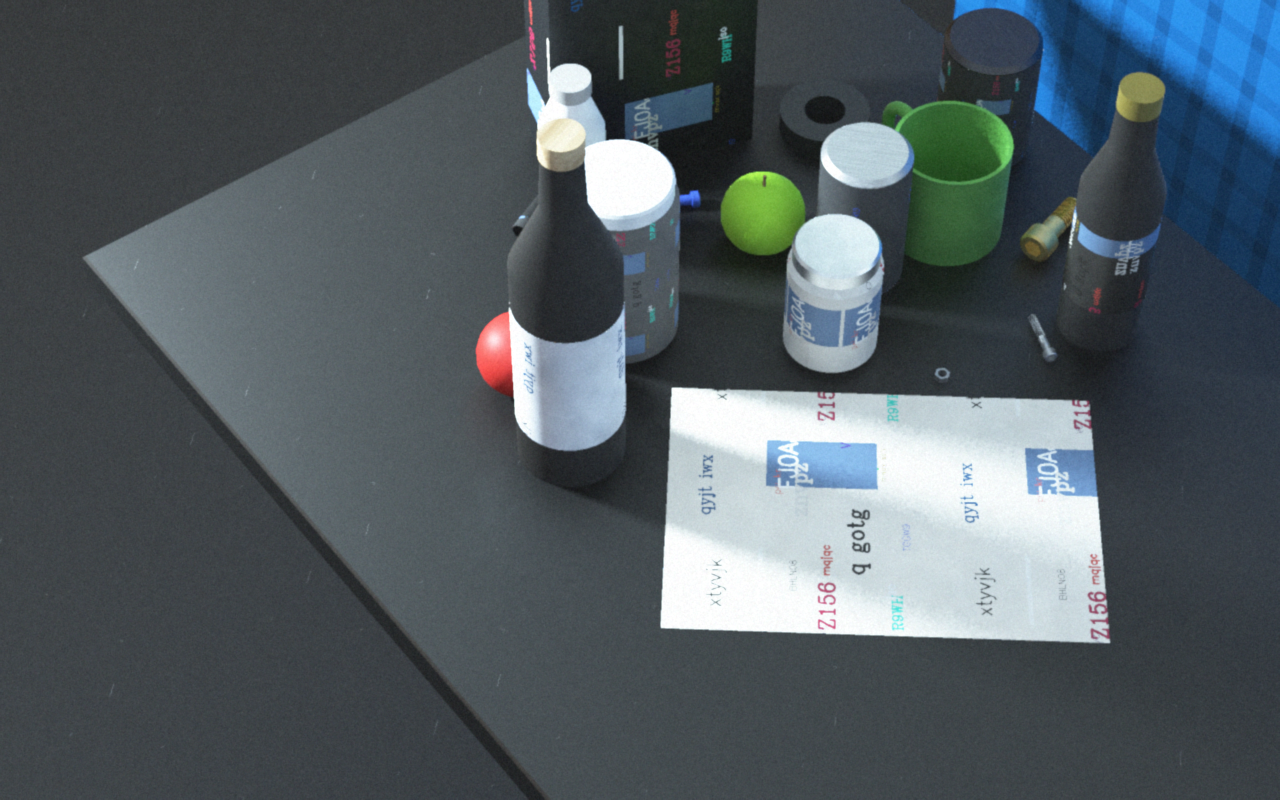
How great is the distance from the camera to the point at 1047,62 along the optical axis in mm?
2452

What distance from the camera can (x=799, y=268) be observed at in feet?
6.061

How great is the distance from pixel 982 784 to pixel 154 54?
2.033 m

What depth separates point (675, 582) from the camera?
179.1 cm

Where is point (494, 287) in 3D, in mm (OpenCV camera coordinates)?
(-108, -83, 1967)

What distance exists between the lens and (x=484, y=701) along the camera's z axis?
1.730 m

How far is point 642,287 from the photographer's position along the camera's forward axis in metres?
1.853

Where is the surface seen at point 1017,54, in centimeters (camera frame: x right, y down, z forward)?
(27.9, -25.6, 196.8)

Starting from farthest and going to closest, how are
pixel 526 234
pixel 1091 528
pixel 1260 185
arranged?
pixel 1260 185
pixel 1091 528
pixel 526 234

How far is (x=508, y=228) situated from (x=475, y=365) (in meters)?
0.138

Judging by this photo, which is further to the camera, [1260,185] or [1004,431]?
[1260,185]

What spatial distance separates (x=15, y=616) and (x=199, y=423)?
1.036ft

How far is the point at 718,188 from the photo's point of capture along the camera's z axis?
2033 mm

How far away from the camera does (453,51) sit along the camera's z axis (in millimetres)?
3410

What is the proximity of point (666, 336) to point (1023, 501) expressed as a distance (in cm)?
28.2

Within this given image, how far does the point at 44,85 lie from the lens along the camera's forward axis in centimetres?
337.0

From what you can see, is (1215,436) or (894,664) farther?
(1215,436)
